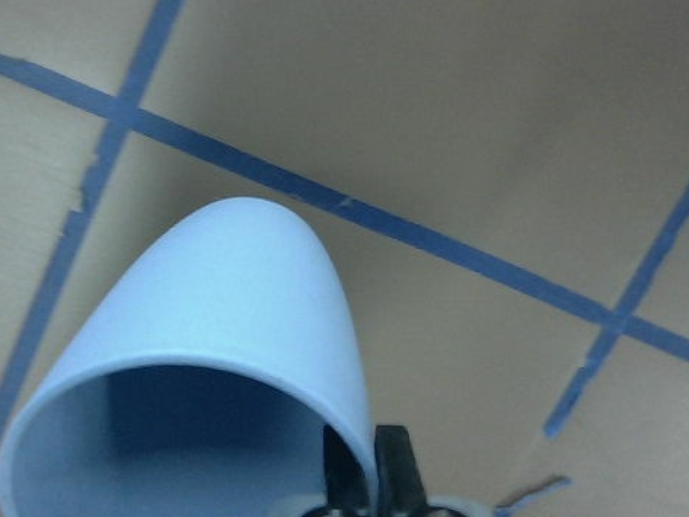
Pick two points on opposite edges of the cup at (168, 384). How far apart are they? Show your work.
True size ≈ 7.5 cm
Edge pixels: (19, 413), (357, 348)
Apparent size = √((357 - 19)² + (413 - 348)²) = 344 px
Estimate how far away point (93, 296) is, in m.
0.290
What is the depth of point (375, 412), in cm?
31.3
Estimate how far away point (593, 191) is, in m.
0.296
